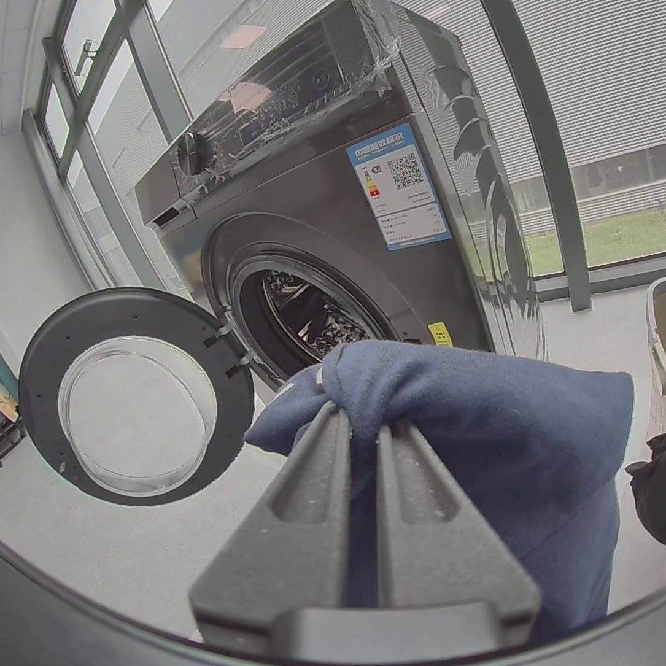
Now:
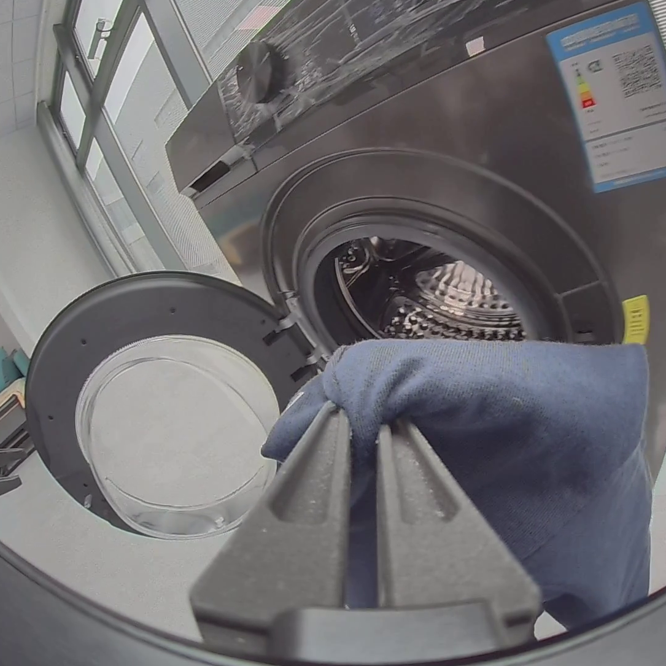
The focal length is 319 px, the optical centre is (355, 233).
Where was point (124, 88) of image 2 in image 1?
[106, 102]
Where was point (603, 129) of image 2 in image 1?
[386, 210]
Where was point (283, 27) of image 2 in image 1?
[206, 124]
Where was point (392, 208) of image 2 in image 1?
[280, 251]
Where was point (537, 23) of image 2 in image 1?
[340, 141]
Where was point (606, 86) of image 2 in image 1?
[385, 182]
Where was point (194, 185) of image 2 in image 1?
[155, 220]
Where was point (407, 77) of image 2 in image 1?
[274, 170]
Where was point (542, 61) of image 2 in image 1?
[346, 165]
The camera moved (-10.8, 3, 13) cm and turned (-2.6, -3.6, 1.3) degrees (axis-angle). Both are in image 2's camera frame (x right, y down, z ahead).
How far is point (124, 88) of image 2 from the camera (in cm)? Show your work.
Match in image 1: (106, 102)
Lens distortion: too large to triangulate
Estimated depth ~ 180.9 cm
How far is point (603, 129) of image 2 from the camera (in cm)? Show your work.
Match in image 1: (386, 210)
Lens distortion: too large to triangulate
Estimated depth ~ 16.6 cm
